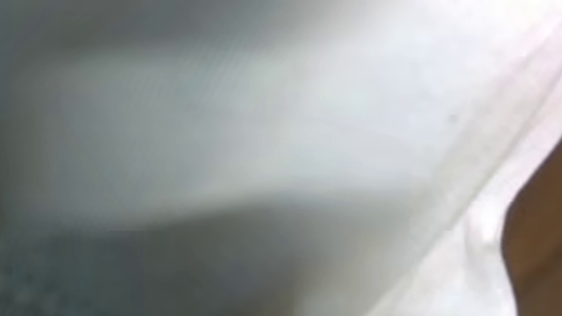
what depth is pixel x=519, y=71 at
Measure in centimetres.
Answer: Looks like 13 centimetres.
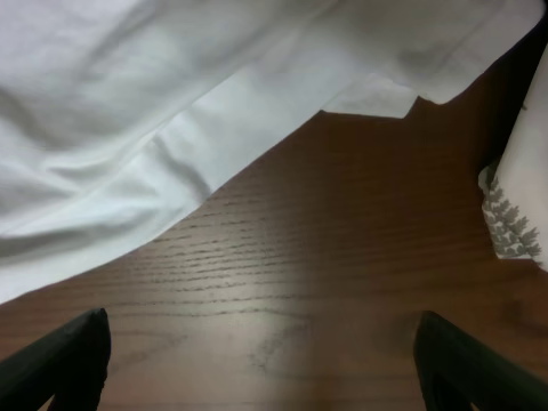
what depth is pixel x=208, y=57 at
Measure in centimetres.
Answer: Looks like 19 centimetres.
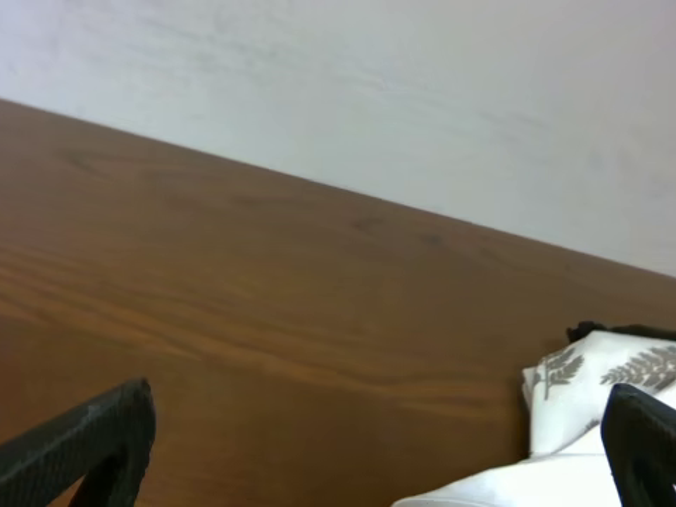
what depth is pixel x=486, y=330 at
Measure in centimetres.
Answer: Looks like 42 centimetres.
